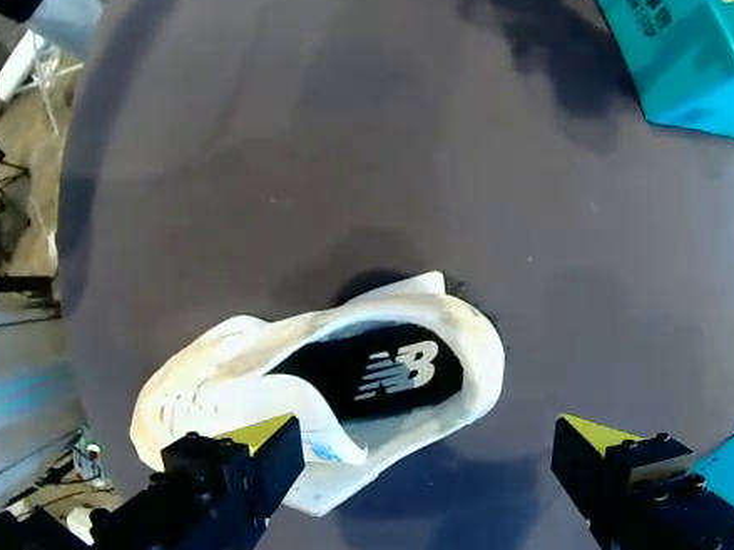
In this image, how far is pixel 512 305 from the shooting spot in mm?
255

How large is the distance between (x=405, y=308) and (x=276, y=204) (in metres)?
0.148

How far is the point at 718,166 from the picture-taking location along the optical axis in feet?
0.795

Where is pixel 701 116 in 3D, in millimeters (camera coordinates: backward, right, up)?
(-204, 322, 172)

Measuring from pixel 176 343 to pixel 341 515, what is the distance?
207mm

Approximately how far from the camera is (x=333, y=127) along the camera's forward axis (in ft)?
0.870

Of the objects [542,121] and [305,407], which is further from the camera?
[542,121]

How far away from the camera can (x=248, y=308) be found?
26.6cm

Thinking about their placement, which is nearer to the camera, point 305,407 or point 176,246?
point 305,407

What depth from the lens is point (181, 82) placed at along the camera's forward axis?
27.6 cm

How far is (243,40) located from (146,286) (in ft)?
0.796

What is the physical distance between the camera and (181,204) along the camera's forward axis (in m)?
0.272

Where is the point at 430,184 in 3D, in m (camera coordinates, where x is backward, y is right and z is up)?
(-0.260, 0.047, 0.069)

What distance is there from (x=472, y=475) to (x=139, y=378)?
0.313 meters

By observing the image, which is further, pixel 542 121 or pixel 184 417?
pixel 542 121

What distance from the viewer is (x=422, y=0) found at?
26.4 centimetres

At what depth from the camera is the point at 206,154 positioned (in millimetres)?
271

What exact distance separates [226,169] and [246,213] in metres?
0.044

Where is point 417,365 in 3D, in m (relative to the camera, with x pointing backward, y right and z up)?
(-0.217, 0.031, -0.057)

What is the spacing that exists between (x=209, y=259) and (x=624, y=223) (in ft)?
1.173

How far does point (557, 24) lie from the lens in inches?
10.07
